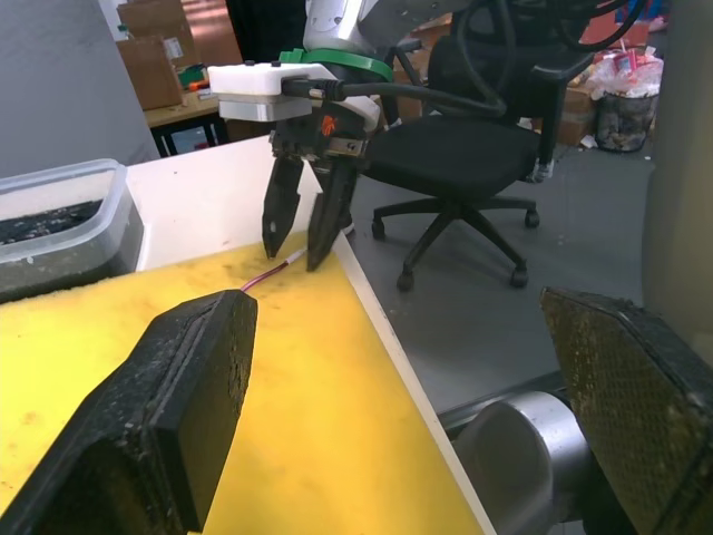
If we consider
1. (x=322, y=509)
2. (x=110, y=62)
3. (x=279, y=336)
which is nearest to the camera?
(x=322, y=509)

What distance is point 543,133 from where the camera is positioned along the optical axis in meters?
1.23

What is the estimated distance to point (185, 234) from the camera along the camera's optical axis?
394 mm

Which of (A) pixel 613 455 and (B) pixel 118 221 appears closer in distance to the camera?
(A) pixel 613 455

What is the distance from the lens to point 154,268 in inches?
12.87

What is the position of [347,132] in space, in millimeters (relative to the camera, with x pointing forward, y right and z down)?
(278, -8, -87)

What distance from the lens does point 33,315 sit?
297 mm

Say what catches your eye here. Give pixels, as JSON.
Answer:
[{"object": "office chair", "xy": [468, 156]}]

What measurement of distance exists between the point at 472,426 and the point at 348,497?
7.62 inches

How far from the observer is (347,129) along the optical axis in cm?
27.7

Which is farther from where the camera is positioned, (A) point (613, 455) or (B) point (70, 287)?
(B) point (70, 287)

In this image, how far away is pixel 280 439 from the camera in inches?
8.17

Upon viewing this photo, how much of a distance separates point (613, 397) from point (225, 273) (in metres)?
0.28

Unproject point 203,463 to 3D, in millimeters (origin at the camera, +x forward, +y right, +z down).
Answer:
(64, -23, 28)

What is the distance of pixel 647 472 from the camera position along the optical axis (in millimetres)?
66

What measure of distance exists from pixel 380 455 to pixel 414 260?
1.23m

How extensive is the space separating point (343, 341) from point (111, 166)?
29.6 centimetres

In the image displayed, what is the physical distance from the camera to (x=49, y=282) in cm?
31.4
